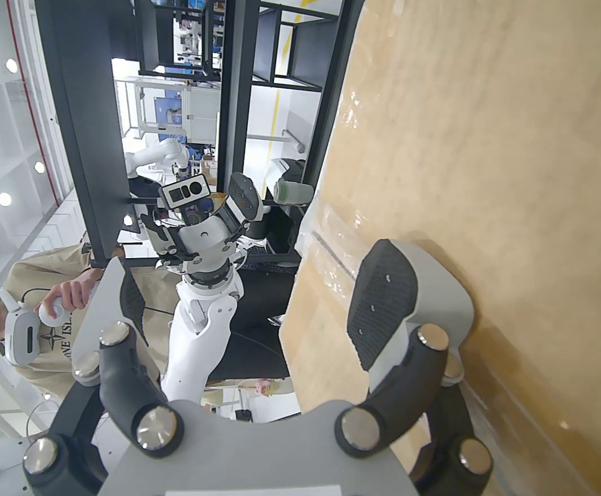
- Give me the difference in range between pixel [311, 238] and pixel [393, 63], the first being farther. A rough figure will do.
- The distance from the camera to pixel [311, 238] minus the distance to pixel [393, 63] comes out to 3 inches.
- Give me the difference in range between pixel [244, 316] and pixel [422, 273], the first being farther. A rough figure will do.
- The distance from the camera to pixel [244, 316] minus the distance to pixel [422, 273] comes out to 30 inches.
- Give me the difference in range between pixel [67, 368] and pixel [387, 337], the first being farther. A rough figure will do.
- The distance from the camera to pixel [67, 368] minus the distance to pixel [387, 337] comes out to 24 inches.
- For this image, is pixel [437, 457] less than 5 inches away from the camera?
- Yep.
